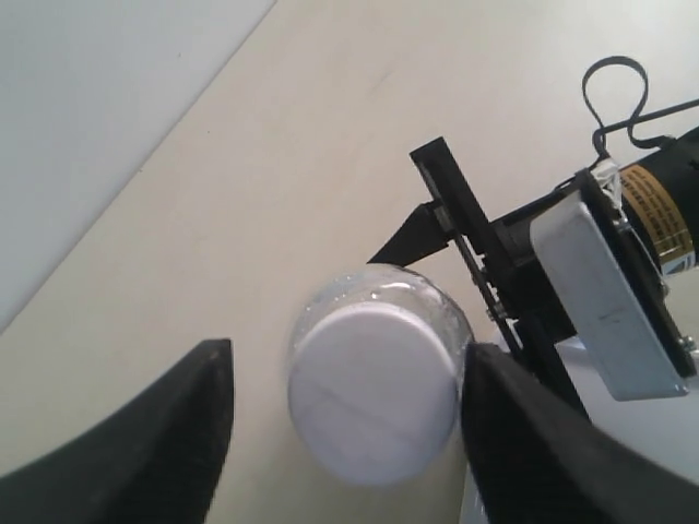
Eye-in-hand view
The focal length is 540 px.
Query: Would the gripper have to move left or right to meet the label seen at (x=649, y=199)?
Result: right
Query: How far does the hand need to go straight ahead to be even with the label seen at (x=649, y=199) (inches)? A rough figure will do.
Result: 5 in
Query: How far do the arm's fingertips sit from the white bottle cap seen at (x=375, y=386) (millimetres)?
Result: 8 mm
